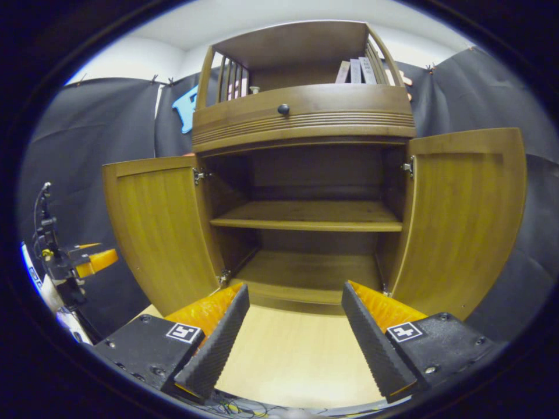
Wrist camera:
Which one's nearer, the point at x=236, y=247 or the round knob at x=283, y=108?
round knob at x=283, y=108
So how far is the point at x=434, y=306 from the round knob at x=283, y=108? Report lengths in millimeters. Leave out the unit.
531
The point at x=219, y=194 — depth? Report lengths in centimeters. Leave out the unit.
60.2
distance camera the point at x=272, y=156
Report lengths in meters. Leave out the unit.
0.772
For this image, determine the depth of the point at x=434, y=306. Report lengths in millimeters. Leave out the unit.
189
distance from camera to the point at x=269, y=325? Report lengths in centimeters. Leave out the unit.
50.2
